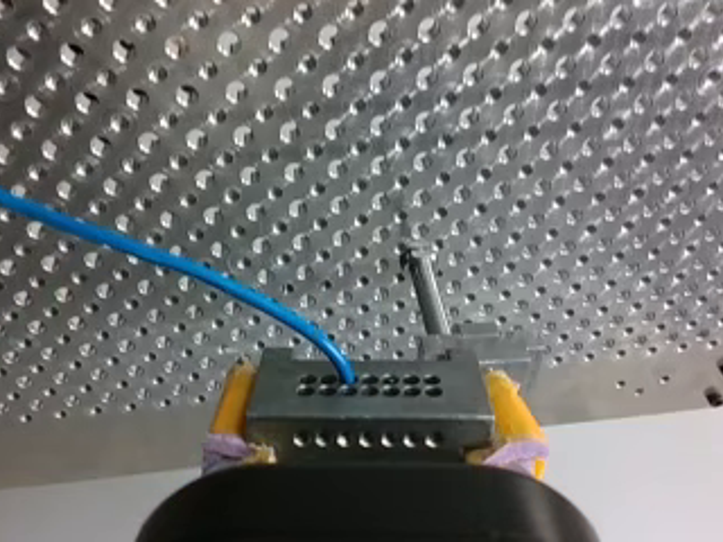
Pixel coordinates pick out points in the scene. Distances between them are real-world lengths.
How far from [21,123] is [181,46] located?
0.077m

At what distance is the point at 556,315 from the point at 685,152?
0.111 metres

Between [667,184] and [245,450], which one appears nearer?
[245,450]

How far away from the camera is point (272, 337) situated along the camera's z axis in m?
0.378

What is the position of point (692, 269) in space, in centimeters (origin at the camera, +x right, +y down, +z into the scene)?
(18.4, -0.1, 38.1)

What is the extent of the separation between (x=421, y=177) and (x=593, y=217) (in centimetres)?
9.6

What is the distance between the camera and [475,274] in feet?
1.197

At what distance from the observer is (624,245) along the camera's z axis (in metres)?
0.363

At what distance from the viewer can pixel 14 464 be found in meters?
0.423

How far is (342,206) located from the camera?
32.9 centimetres

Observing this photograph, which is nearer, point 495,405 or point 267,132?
point 495,405

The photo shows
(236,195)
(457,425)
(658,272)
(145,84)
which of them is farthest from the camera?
(658,272)

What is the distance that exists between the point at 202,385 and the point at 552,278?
0.209 meters

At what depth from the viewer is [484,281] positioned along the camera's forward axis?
37.2 cm

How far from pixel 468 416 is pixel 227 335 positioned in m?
0.277

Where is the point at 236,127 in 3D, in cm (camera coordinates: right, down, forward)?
(-5.4, -6.2, 29.4)

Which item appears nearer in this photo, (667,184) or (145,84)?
(145,84)

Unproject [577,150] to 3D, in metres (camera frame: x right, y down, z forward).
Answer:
(0.101, -0.057, 0.322)

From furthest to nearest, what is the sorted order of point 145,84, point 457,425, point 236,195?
point 236,195
point 145,84
point 457,425

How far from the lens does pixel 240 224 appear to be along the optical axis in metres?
0.327

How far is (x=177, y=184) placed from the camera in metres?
0.309

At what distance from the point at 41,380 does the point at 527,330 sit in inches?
10.91

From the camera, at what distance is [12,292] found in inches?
13.27
